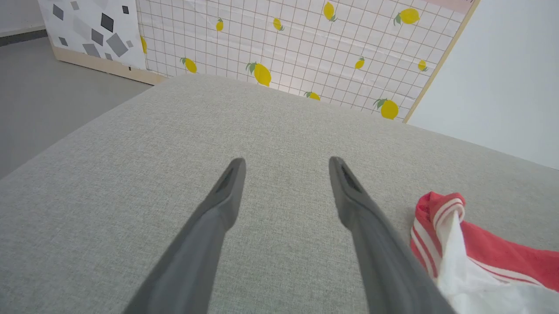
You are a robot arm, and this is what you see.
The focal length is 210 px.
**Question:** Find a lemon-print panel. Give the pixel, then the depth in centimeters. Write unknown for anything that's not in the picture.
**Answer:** (306, 48), 84.1 cm

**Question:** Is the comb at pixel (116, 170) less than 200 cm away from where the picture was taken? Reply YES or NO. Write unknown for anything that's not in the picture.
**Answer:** unknown

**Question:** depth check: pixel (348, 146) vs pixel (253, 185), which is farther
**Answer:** Pixel (348, 146)

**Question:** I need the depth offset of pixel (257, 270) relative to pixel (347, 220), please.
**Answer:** 8.9 cm

